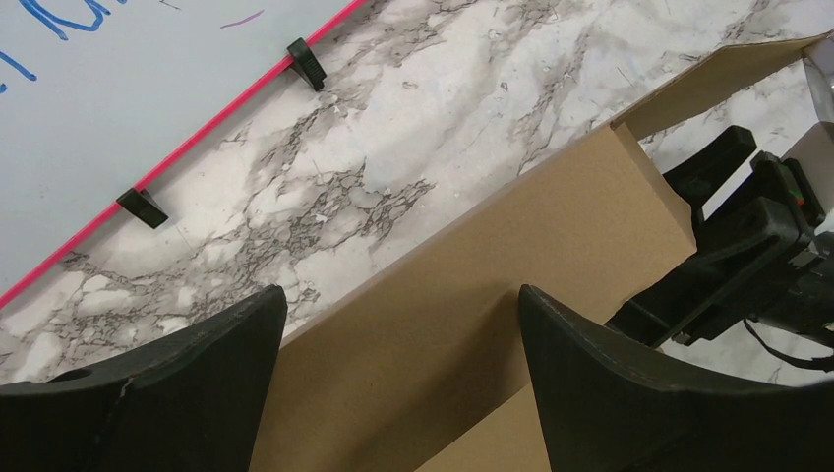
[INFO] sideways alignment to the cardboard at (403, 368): 0.1 cm to the right
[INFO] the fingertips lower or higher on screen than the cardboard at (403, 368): higher
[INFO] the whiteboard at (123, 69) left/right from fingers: 16.6 cm to the left
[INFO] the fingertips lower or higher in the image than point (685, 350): higher
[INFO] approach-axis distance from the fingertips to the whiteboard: 15.5 cm
